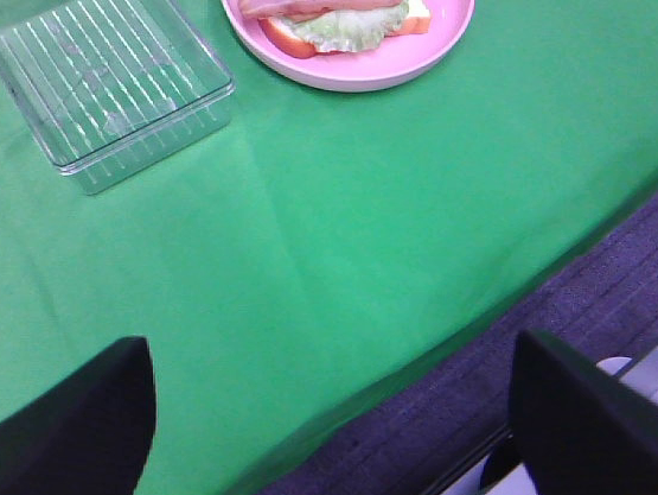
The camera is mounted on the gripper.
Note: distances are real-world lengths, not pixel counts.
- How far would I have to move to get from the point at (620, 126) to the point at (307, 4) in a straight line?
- 10.7 inches
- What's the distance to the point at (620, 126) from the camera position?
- 18.7 inches
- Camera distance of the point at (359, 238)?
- 16.5 inches
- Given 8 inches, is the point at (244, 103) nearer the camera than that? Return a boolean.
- false
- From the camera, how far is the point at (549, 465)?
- 4.2 inches
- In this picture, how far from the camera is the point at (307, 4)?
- 17.8 inches
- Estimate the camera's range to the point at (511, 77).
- 19.1 inches
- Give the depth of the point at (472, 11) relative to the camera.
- 18.4 inches
